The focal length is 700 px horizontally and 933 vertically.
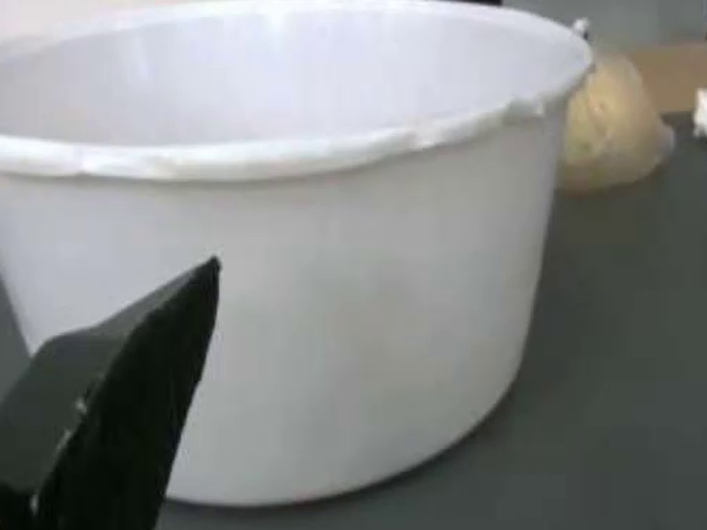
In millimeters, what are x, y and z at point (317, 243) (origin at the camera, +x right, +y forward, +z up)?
(-8, 169, 4)

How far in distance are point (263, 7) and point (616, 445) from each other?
0.23 meters

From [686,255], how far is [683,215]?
5.0 centimetres

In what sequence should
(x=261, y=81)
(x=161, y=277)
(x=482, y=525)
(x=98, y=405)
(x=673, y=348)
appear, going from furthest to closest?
(x=261, y=81), (x=673, y=348), (x=482, y=525), (x=161, y=277), (x=98, y=405)

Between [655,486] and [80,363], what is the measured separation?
17.6cm

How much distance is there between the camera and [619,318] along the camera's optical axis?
289mm

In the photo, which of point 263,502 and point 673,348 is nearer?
point 263,502

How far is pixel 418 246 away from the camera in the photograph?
0.18m

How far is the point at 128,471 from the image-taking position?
9.8 cm

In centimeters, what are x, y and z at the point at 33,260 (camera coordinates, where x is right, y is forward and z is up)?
(-8.2, 18.9, 0.1)

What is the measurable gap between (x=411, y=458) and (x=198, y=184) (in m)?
0.10

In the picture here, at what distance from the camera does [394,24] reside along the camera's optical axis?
0.33 m

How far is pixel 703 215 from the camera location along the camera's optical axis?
1.226ft

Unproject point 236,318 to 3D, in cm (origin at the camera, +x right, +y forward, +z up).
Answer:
(-2.8, 17.6, -1.0)

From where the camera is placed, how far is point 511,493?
210 millimetres

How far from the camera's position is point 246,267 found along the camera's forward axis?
0.17m

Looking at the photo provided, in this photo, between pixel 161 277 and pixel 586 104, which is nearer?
pixel 161 277

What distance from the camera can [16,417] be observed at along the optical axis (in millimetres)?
89

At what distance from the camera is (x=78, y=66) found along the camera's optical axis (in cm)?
30.4

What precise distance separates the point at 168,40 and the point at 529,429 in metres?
0.21

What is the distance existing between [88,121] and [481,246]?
0.600ft

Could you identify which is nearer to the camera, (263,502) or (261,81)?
(263,502)

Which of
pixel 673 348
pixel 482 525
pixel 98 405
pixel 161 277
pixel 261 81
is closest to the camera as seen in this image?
pixel 98 405
